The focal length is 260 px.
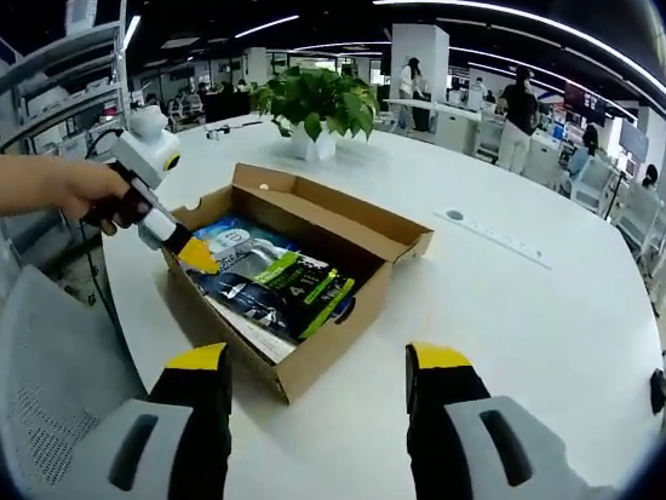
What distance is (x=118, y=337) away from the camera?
0.247 m

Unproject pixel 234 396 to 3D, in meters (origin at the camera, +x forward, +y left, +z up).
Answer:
(0.214, 0.097, -0.151)

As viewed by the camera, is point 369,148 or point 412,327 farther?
point 369,148

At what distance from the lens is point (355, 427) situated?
0.647ft

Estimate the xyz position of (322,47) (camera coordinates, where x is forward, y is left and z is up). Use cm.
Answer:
(500.8, 17.6, 513.9)

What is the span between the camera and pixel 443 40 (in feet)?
12.270

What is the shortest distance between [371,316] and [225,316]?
154 millimetres

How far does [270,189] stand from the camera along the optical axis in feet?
1.536

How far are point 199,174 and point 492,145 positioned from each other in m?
2.994

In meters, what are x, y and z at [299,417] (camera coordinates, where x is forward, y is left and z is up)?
(0.205, 0.029, -0.160)

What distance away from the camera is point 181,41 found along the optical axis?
3.625 metres

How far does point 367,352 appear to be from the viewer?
0.871 ft

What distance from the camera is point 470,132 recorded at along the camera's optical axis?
2.496 meters

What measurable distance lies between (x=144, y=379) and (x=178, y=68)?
272.76 inches

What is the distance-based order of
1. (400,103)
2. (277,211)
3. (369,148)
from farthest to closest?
(400,103) → (369,148) → (277,211)

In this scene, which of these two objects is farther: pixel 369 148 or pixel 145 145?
pixel 369 148

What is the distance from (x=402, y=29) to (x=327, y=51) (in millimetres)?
2141

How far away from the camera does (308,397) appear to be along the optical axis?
22.2 cm

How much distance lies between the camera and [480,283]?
348 millimetres

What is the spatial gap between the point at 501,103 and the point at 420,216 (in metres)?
2.485

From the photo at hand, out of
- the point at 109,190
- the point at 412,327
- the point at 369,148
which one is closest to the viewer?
the point at 109,190

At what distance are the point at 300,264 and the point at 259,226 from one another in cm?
12.0

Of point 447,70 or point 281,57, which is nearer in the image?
point 447,70
